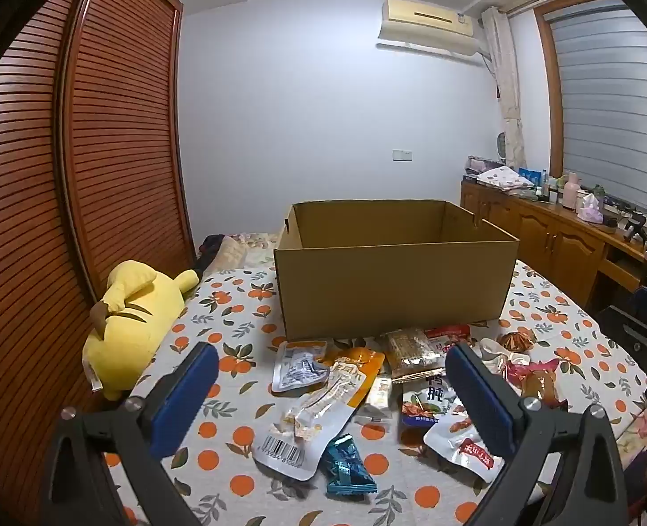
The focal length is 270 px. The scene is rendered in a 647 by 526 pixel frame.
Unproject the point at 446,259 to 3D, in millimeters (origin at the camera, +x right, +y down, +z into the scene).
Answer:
(139, -4, 288)

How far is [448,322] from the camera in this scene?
1.088 ft

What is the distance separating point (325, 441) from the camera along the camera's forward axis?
0.178m

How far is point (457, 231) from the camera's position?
1.497 feet

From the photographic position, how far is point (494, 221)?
70.39 inches

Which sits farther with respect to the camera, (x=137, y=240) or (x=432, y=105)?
(x=432, y=105)

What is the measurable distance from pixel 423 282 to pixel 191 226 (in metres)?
2.349

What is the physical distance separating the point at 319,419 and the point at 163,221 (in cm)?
111.8

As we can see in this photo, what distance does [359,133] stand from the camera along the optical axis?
6.617ft

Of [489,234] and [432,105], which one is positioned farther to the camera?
[432,105]

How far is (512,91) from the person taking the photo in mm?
1493

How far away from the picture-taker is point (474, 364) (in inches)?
3.26

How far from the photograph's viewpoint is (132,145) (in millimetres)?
750

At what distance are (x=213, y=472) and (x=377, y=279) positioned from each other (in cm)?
25.7

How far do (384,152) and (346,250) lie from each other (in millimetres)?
2078

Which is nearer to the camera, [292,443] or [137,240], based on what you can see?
[292,443]

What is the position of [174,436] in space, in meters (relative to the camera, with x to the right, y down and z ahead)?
(-0.047, 0.054, 0.063)
